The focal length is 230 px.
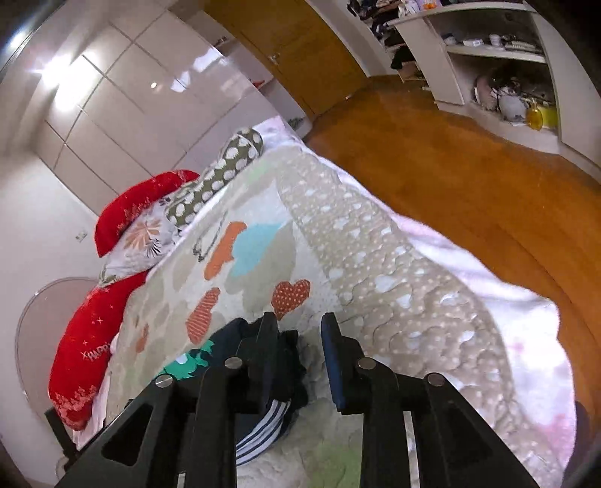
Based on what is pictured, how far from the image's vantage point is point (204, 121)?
5.527ft

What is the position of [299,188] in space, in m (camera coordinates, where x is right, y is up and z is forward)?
(0.004, 0.106, 0.338)

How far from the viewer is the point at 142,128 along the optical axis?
1538 mm

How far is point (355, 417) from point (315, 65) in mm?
3016

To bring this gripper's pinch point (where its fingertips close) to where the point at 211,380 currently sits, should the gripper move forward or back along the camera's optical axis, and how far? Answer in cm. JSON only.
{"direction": "back", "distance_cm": 6.3}

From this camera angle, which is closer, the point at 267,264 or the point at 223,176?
the point at 267,264

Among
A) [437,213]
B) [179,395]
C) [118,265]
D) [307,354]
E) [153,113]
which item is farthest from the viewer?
[153,113]

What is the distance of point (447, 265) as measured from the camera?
156 mm

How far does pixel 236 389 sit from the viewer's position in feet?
0.231

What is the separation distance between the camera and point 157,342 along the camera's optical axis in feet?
1.237

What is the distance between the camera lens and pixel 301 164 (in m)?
0.419

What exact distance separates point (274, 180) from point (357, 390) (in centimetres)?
39.6

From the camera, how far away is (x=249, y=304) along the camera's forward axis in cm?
25.7

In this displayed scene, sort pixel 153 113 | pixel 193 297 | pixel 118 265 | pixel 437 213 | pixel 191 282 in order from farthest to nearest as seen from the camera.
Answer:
pixel 153 113 → pixel 437 213 → pixel 118 265 → pixel 191 282 → pixel 193 297

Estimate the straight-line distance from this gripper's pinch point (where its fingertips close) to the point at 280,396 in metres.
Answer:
0.057

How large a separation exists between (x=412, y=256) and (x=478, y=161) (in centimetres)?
104.6

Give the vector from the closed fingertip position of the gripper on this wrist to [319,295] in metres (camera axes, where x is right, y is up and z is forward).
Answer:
(0.019, 0.003, 0.074)

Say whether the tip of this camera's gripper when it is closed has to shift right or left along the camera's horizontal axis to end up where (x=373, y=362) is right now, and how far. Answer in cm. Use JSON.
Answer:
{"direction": "right", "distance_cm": 2.7}

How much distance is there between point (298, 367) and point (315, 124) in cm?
277.7

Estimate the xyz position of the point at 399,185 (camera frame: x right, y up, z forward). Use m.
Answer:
(0.502, 0.355, 1.007)

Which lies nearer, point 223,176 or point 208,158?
point 223,176

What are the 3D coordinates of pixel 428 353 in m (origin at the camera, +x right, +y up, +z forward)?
(0.078, -0.057, 0.113)

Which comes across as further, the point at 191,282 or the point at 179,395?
the point at 191,282

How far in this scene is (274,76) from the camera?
6.589ft

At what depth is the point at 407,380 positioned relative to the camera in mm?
69

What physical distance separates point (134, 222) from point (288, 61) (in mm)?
2450

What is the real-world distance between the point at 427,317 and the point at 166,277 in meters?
0.592
